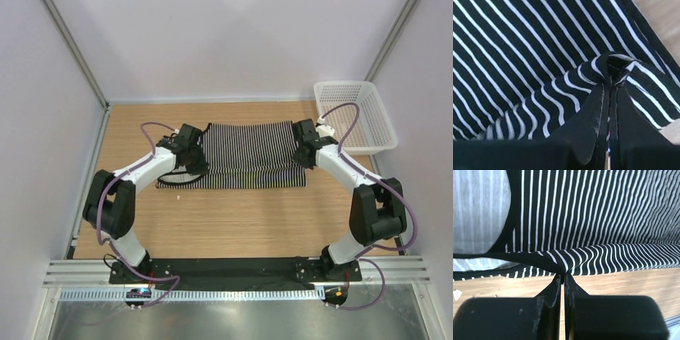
[INFO] lens-to-striped fabric at (x=471, y=3) distance: 23.9 centimetres
[INFO] viewer distance to point (x=467, y=106): 26.9 centimetres
[INFO] more remote of point (x=657, y=34) and point (x=493, y=90): Point (x=493, y=90)
[INFO] farthest of point (x=658, y=41) and point (x=506, y=95): Point (x=506, y=95)
[INFO] lens-to-point (x=477, y=85) distance: 26.0 centimetres
[INFO] range to point (x=496, y=73): 25.3 centimetres
